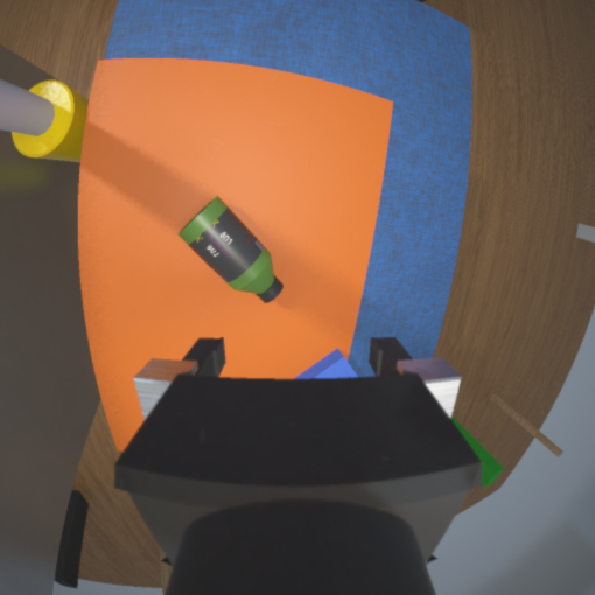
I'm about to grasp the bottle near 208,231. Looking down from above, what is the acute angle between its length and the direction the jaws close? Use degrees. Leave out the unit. 50
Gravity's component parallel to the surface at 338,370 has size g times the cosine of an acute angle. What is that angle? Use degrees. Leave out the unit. 89
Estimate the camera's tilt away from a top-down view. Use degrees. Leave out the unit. 27
